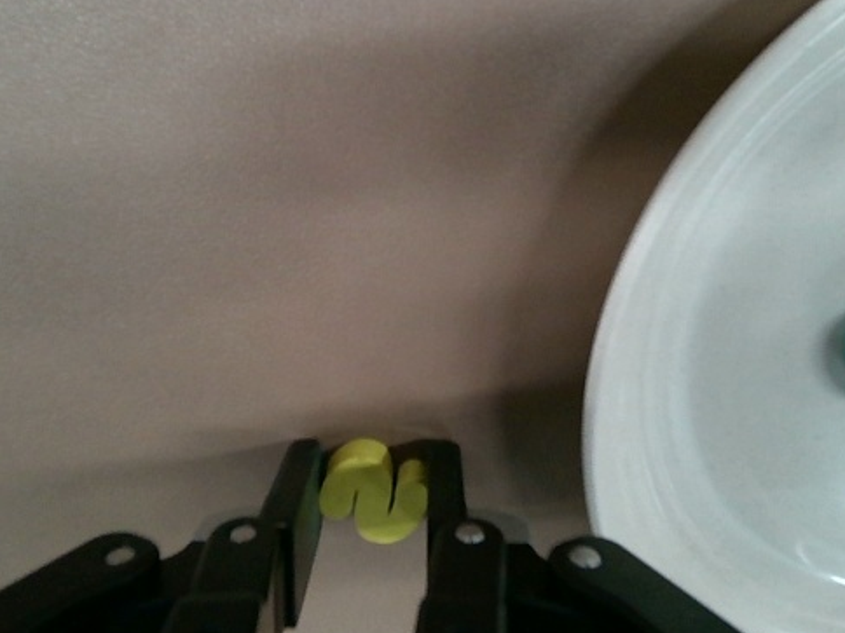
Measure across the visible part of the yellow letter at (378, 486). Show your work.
Real span ≈ 1.8 cm
Endpoints: (357, 531), (392, 458)
Span in pixels = √((392 − 357)² + (531 − 458)²) = 81 px
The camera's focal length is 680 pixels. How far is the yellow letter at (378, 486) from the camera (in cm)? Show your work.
Depth = focal length × real span / span in pixels = 680 × 1.8 / 81 = 15.1 cm
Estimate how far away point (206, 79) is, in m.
0.13
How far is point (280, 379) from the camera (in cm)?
15.1
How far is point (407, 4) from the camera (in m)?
0.13
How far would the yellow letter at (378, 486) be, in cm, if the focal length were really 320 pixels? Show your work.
Depth = focal length × real span / span in pixels = 320 × 1.8 / 81 = 7.1 cm
